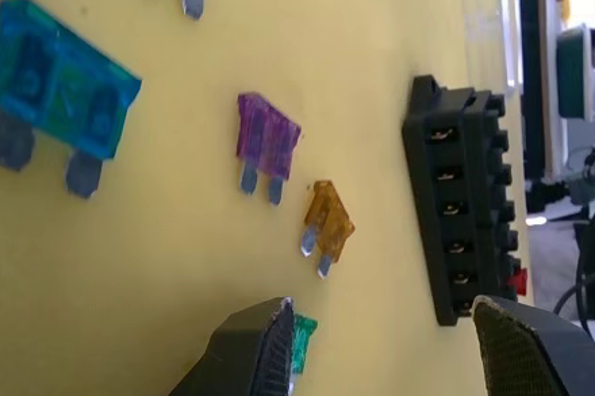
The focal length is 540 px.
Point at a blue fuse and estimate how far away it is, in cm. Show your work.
Location: (53, 84)
Edges: (22, 167), (74, 34)
Size in the image = √((74 − 22)² + (167 − 34)²) = 143 px
Real size ≈ 1.9 cm
Distance from the camera = focal length × real size ÷ size in the image = 540 × 1.9 ÷ 143 = 7.2 cm
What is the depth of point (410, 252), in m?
0.213
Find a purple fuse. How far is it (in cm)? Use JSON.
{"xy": [269, 135], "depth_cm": 11.6}
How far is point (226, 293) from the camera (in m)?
0.107
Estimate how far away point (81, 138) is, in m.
0.074
